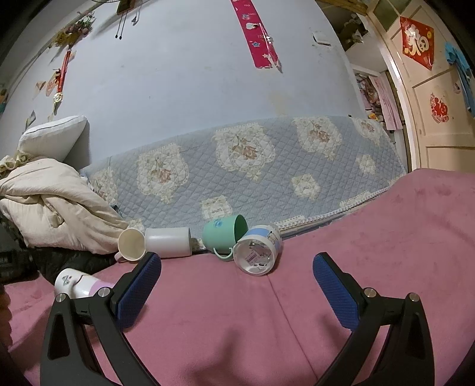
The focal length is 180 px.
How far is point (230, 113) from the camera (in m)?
0.654
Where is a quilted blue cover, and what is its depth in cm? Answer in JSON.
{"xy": [287, 172], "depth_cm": 56.6}
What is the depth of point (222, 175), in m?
0.566
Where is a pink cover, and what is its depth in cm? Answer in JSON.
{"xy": [211, 323], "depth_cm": 19.4}
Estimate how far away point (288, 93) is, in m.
0.653
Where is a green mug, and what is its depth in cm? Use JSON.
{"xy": [221, 233], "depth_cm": 38.8}
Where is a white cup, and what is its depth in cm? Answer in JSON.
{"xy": [165, 241], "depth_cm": 39.6}
